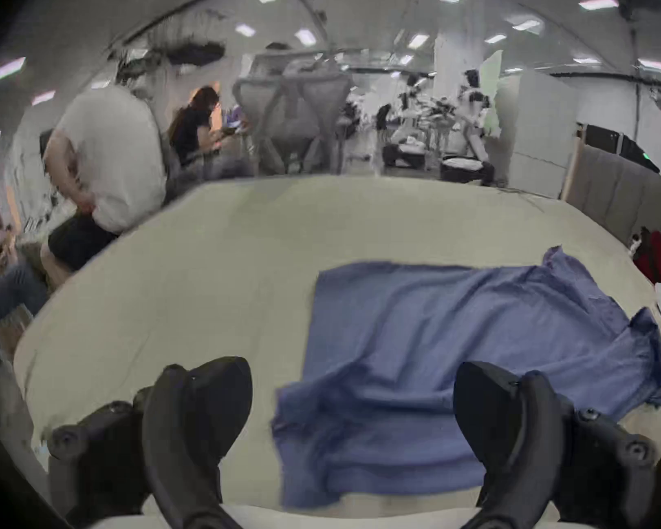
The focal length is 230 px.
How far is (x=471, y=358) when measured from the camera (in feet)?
0.756

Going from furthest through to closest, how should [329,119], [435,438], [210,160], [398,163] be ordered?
[398,163]
[210,160]
[329,119]
[435,438]

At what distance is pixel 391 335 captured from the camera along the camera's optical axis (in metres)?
0.273

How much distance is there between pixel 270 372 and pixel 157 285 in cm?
32.1

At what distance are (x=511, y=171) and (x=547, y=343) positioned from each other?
10.143ft

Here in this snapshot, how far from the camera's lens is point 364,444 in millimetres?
173

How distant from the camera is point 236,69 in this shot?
450.6 cm

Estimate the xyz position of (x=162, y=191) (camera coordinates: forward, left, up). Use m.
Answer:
(0.872, 0.791, 0.326)

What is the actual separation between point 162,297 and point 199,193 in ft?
2.342

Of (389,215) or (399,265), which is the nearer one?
(399,265)

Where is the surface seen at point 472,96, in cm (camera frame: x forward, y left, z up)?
(184.0, -157.1, 193.6)

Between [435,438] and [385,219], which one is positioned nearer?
[435,438]

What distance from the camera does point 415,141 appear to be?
325.1 centimetres

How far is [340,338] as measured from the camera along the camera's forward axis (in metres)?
0.279

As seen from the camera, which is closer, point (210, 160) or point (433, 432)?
point (433, 432)

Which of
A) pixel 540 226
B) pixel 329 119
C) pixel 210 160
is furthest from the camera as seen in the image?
pixel 210 160

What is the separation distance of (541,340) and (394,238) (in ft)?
1.147

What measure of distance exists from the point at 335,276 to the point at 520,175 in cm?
323.6

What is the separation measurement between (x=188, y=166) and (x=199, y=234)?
1064 millimetres

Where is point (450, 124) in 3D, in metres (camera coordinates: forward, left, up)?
(2.672, -1.705, 2.051)

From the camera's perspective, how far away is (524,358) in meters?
0.210

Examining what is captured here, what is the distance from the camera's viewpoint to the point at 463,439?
0.524 ft

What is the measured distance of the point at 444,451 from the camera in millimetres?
154
